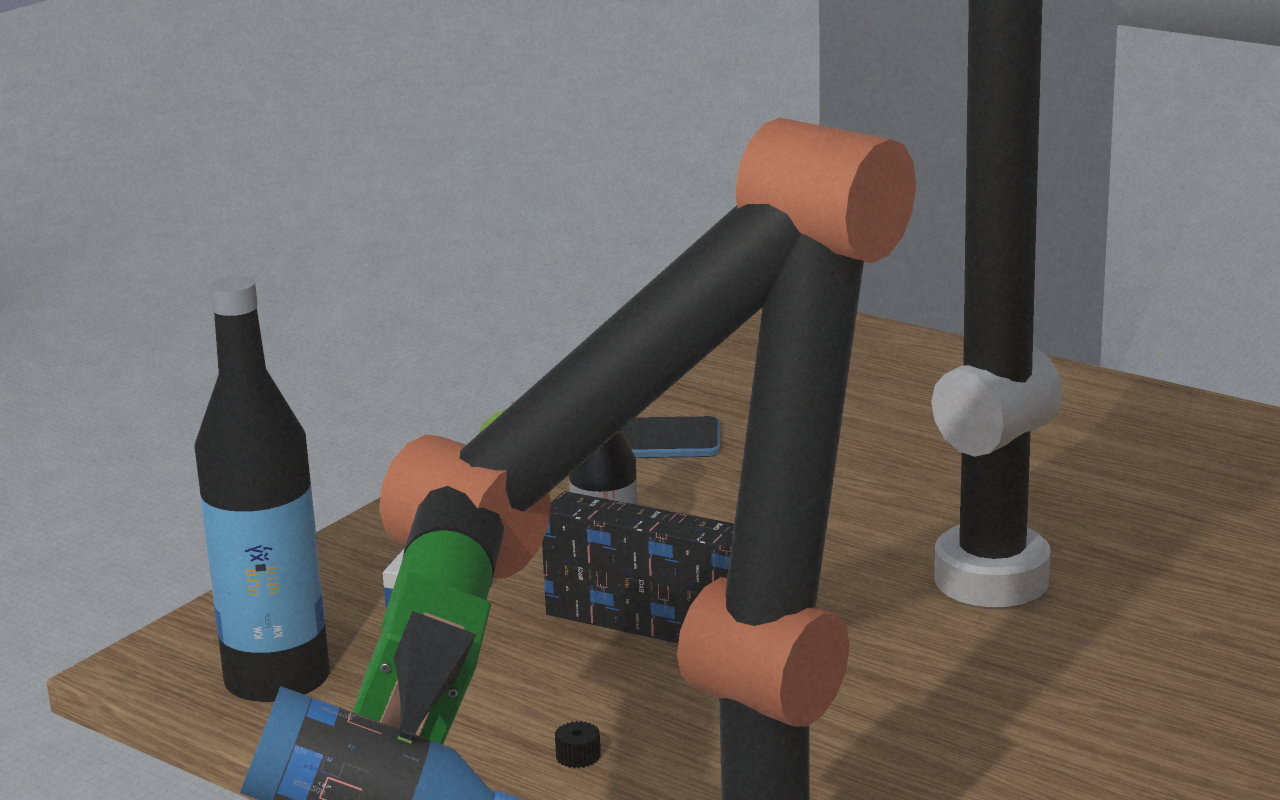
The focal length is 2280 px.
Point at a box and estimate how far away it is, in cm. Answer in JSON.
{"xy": [629, 564], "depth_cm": 165.5}
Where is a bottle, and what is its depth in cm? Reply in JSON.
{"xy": [258, 515], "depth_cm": 155.0}
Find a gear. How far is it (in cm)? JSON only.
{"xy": [577, 744], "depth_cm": 150.9}
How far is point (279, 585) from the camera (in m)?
1.57
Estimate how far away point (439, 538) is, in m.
1.22
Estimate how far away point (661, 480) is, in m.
1.92
